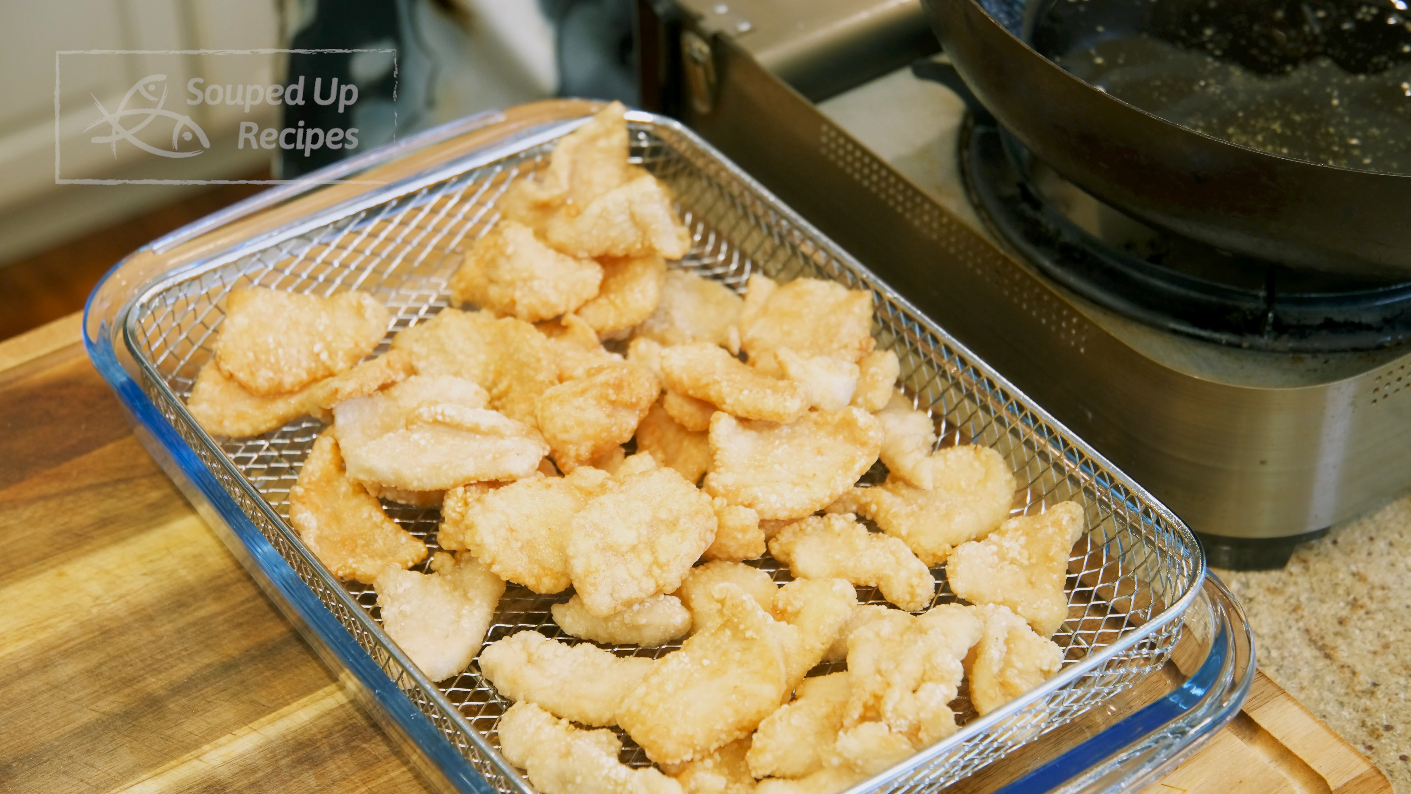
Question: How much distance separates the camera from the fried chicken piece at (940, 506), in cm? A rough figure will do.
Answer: 60 centimeters

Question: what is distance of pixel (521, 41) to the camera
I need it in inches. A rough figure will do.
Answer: 33 inches

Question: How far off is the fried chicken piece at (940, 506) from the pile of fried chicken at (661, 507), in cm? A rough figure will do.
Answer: 9 centimeters

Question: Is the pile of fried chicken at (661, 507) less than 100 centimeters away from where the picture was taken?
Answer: yes

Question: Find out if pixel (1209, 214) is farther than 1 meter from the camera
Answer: no

